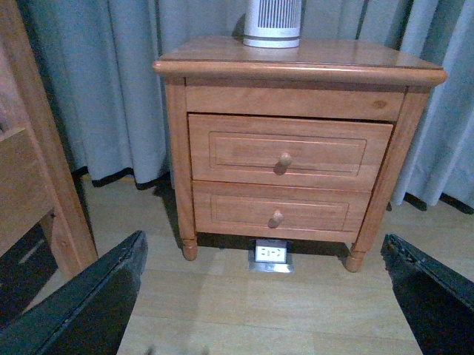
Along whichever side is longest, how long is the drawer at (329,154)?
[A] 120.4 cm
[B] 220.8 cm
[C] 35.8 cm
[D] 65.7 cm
C

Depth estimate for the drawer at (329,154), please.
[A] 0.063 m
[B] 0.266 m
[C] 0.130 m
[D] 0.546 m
D

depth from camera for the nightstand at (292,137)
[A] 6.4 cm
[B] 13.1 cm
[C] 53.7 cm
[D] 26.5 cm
C

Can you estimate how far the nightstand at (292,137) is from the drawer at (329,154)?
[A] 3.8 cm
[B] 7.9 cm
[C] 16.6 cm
B

